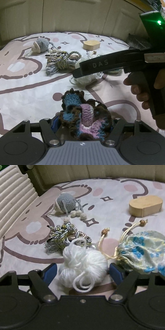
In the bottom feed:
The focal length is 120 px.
- Kindly provide the distance between the blue-flowered drawstring pouch near column 148, row 251 and the oval wooden box near column 145, row 206.
- roughly 124 mm
- distance from camera to the grey crochet toy near column 66, row 204?
- About 265 mm.
- Set the gripper width for the white yarn ball near column 81, row 265: how wide is it?
- Just about 54 mm.
- How far does the camera sit from the white yarn ball near column 81, row 265?
- Its depth is about 117 mm.
